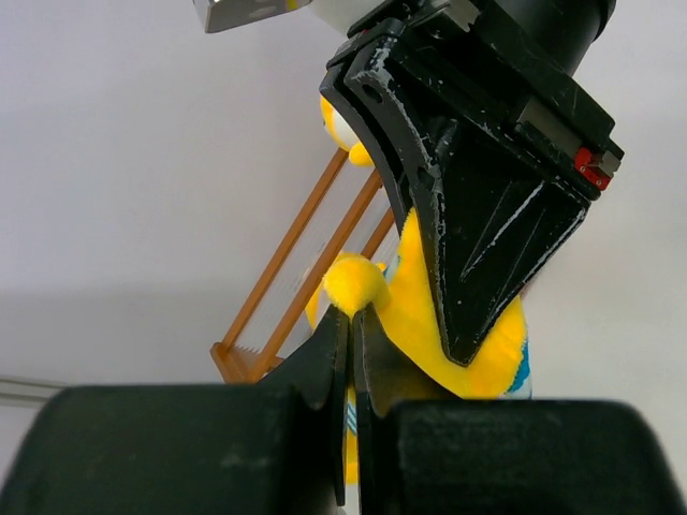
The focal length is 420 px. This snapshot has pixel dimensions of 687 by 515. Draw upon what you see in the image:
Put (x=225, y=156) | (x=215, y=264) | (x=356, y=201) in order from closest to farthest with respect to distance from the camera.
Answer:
(x=356, y=201)
(x=225, y=156)
(x=215, y=264)

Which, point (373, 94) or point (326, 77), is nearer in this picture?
point (373, 94)

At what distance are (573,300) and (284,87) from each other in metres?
0.547

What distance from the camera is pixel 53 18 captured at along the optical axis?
50.0 cm

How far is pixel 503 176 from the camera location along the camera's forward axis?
0.492 feet

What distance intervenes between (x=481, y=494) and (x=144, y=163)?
0.682 meters

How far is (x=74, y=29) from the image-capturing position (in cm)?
51.5

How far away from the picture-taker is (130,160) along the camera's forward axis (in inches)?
23.75

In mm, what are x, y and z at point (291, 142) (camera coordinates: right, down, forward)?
(-101, -203, 732)

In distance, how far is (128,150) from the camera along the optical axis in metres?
0.597

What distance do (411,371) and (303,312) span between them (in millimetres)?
481

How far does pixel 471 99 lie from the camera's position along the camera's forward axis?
0.428 feet

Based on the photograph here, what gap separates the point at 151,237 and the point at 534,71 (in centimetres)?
65.1

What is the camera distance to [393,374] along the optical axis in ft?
0.269

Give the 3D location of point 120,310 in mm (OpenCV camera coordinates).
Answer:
(-373, 86, 680)

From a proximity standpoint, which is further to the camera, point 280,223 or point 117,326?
point 280,223

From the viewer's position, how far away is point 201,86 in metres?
0.616

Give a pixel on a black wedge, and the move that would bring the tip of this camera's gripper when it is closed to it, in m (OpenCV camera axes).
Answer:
[472, 215], offset (0.043, -0.035, 0.001)
